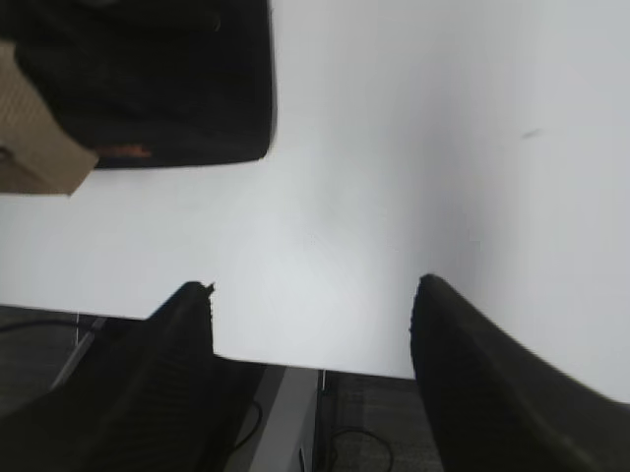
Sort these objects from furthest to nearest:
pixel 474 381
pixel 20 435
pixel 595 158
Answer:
pixel 595 158 → pixel 474 381 → pixel 20 435

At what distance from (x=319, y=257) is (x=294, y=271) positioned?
22mm

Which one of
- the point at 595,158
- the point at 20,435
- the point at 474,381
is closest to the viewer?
the point at 20,435

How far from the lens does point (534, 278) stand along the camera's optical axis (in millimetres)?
341

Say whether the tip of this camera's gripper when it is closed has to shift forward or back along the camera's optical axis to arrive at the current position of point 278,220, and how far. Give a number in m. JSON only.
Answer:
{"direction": "forward", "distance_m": 0.230}

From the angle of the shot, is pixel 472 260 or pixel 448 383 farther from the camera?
pixel 472 260

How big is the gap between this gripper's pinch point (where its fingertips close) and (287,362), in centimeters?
26.0

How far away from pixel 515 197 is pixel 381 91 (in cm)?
11.7

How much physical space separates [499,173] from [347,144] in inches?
4.17

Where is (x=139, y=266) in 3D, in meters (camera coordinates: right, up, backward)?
(-0.134, -0.037, -0.364)

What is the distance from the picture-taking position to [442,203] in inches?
13.35

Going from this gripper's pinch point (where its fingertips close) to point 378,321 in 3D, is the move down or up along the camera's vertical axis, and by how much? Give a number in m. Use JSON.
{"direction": "down", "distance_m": 0.050}

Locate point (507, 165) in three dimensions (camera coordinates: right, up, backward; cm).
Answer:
(13.0, 3.6, -33.2)

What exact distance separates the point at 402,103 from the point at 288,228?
0.118m

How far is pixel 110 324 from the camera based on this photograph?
388mm

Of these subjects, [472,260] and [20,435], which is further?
[472,260]

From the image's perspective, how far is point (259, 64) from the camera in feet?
1.059

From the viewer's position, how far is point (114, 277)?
1.205 ft

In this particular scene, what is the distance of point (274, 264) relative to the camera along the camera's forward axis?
1.167 ft

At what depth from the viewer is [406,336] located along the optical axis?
0.355 meters

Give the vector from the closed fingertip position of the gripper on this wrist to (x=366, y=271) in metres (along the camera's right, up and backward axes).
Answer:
(0.037, -0.014, -0.230)

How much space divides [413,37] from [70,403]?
1.022ft

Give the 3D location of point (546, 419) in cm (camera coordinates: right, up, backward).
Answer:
(3.1, -2.7, -6.5)

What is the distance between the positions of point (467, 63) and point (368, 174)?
9.8 centimetres

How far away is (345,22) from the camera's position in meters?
0.327

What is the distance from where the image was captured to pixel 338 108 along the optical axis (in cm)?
33.6

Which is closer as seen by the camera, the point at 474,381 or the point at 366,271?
the point at 474,381
